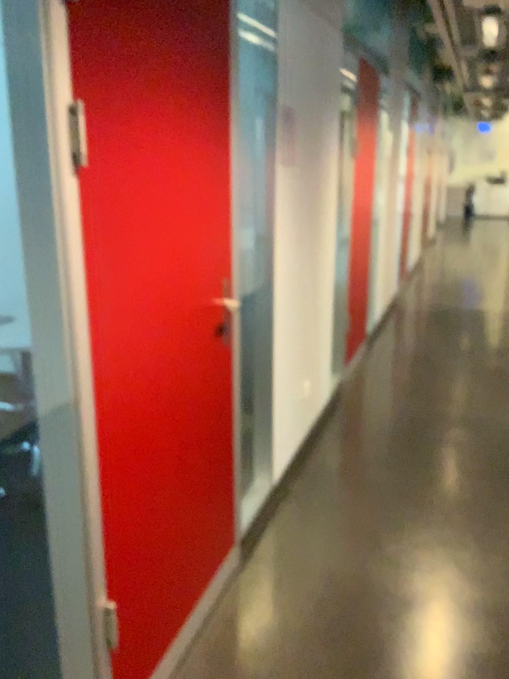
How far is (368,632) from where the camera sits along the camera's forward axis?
227 centimetres

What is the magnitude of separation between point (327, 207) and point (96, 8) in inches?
89.5

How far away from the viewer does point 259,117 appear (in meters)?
2.68

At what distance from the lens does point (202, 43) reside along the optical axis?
1.96 m

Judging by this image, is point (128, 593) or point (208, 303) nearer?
point (128, 593)

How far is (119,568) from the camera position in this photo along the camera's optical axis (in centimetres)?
168

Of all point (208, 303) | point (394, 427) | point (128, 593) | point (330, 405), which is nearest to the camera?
point (128, 593)

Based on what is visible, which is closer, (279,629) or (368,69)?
(279,629)

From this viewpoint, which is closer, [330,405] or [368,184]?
[330,405]

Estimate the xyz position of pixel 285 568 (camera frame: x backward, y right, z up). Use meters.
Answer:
(-2.62, 0.12, -0.87)

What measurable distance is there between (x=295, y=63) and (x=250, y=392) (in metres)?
1.45

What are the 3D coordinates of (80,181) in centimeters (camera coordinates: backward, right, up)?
(-143, -35, 32)

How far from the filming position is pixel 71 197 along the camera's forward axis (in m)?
1.40

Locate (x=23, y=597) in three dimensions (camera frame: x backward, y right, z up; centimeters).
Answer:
(-250, -84, -94)

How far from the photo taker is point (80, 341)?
147cm

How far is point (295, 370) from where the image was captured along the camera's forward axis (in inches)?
134

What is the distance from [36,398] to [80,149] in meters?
0.53

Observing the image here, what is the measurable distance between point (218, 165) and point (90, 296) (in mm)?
827

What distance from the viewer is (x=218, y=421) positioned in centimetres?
233

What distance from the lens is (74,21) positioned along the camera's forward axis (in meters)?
1.36

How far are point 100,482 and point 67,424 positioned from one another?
17 centimetres

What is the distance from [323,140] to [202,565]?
2.10 meters

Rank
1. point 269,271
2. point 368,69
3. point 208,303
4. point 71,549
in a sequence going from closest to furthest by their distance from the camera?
point 71,549
point 208,303
point 269,271
point 368,69
